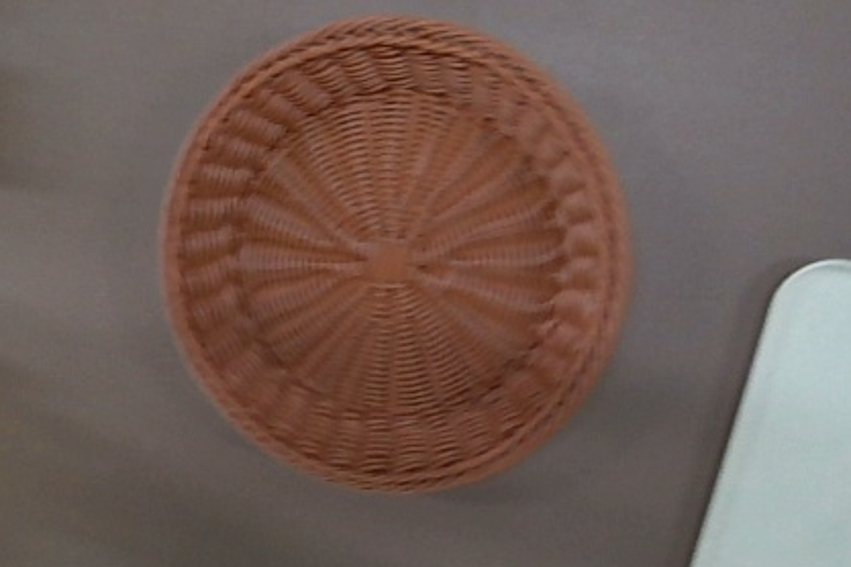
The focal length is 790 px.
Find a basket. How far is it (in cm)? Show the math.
Location: (398, 260)
Opposite edges: (396, 17), (396, 490)
Apparent size = 490 - 17 = 473 px
Actual size ≈ 28.9 cm
Depth = focal length * actual size / apparent size = 790 * 28.9 / 473 = 48.3 cm
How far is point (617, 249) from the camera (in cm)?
45.8
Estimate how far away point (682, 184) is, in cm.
49.7
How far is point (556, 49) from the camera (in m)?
0.493
